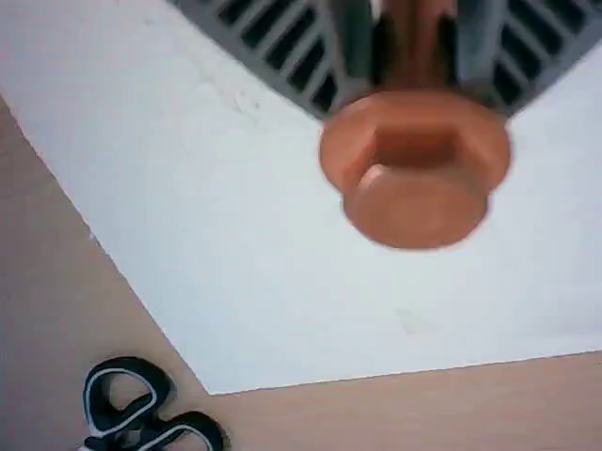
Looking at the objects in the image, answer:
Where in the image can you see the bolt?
(413, 169)

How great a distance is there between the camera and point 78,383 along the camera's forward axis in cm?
20.5

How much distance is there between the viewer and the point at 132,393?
207 mm
